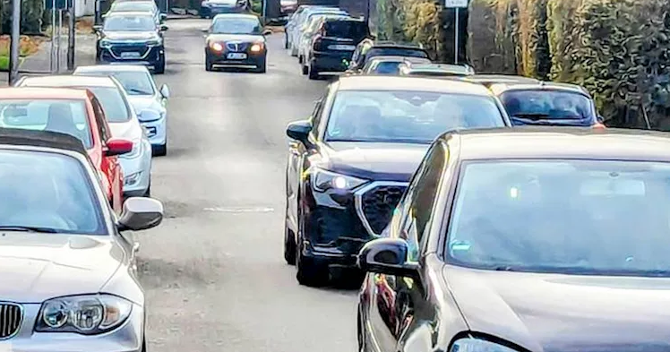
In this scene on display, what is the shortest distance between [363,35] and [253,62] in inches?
140

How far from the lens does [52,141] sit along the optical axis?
385 inches

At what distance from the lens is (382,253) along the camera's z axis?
7024 mm

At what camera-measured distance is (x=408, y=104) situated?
15073mm

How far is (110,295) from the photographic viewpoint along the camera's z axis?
7764 mm

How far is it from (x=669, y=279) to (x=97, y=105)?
10.7 metres

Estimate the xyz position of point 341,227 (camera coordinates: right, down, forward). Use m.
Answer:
(0.05, 0.39, 13.82)

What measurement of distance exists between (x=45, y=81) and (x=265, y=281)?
7.32 m

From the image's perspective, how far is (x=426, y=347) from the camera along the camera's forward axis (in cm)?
628

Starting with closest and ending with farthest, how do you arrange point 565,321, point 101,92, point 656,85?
point 565,321 < point 101,92 < point 656,85

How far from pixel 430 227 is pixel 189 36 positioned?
62209 mm

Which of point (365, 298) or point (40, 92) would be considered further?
point (40, 92)

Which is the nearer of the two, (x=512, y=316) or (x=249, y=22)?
(x=512, y=316)

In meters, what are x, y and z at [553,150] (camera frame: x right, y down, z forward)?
(0.93, -0.11, 7.74)

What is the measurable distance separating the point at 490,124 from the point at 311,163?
152cm

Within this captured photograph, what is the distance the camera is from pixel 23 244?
833 cm

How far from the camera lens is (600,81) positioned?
28.7 m

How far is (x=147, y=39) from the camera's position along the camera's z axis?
48.4 meters

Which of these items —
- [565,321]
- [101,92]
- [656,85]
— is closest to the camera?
[565,321]

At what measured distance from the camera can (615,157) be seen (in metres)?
7.65

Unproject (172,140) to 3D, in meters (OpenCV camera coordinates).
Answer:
(-3.01, -0.66, 33.23)

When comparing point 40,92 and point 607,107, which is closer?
point 40,92

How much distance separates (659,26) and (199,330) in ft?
57.1
